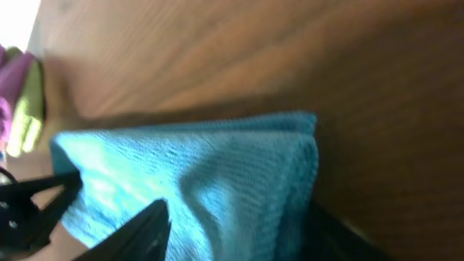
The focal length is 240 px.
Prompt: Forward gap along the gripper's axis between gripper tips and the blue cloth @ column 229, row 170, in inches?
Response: Around 0.4 inches

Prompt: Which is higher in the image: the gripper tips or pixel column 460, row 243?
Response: The gripper tips

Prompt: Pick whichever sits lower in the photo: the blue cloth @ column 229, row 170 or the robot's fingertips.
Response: The robot's fingertips

